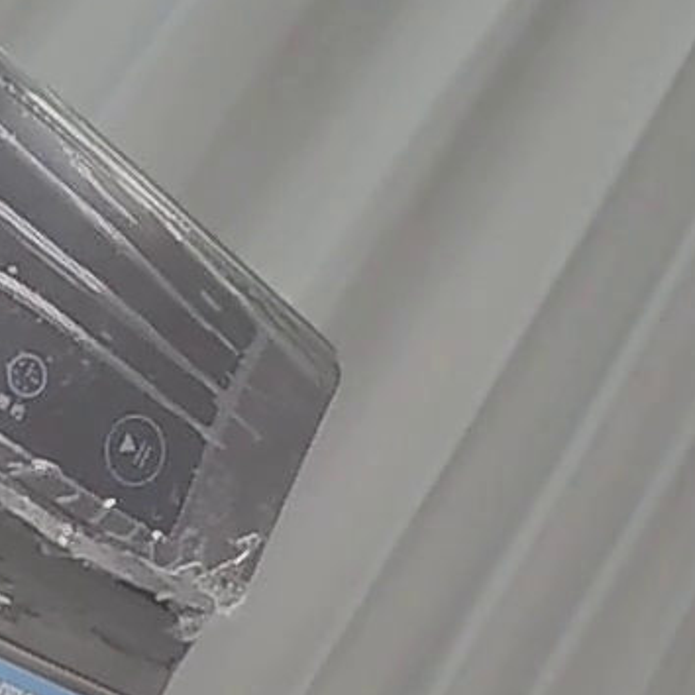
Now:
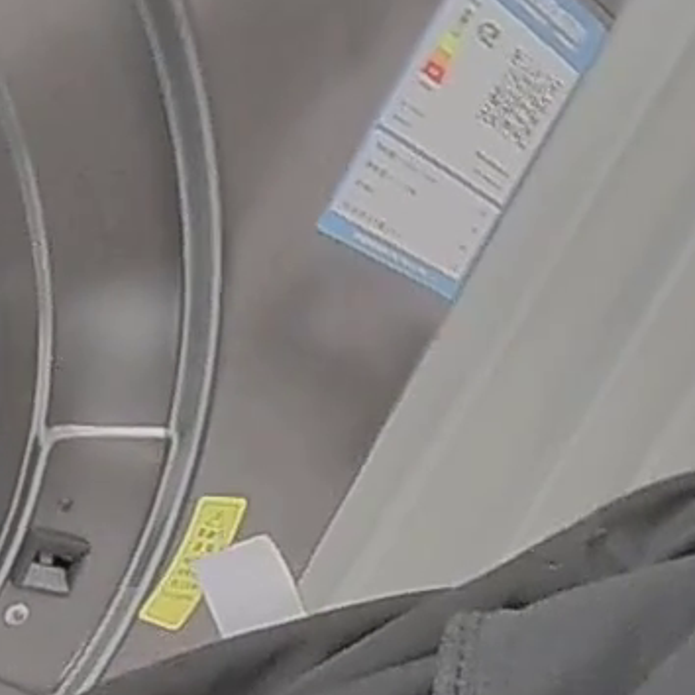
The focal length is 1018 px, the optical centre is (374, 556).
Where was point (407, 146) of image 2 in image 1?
out of view
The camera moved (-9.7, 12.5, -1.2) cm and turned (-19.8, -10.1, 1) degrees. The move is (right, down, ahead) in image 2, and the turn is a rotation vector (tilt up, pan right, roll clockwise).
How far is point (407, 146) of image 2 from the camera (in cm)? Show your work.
Same point in image 1: out of view, so can't triangulate
Depth by eye ≈ 30.6 cm
